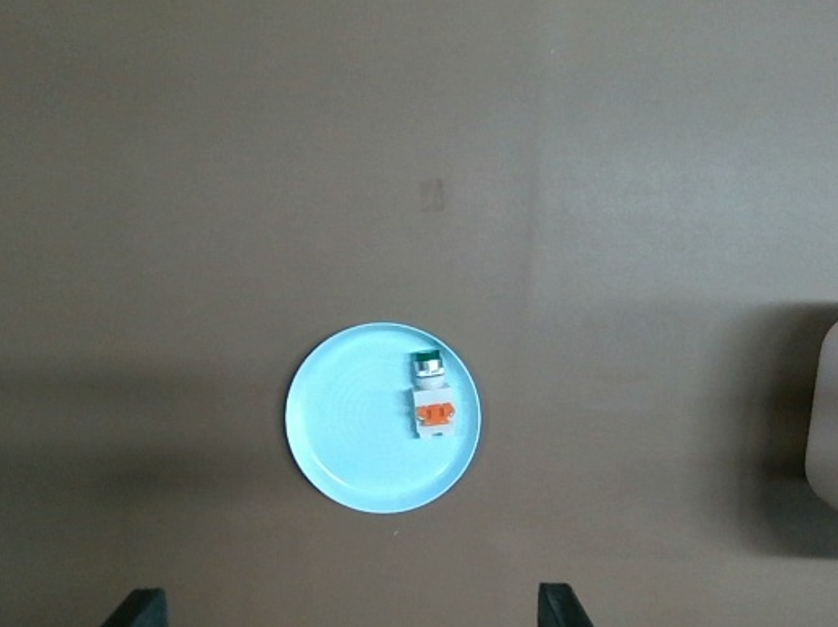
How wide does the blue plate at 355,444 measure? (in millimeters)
185 mm
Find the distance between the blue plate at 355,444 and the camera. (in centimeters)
61.4 cm
